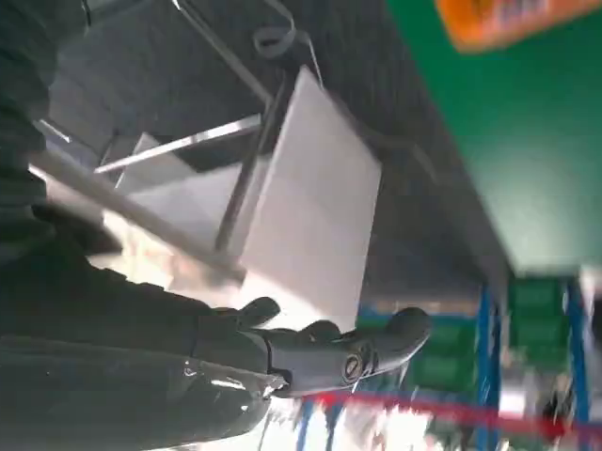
| closer to camera (pixel (444, 353) vs pixel (151, 265)) | Pixel (151, 265) |
| viewer distance to pixel (259, 289) | 1.055 m |
| true distance pixel (151, 265) to pixel (132, 258) | 0.043 m |
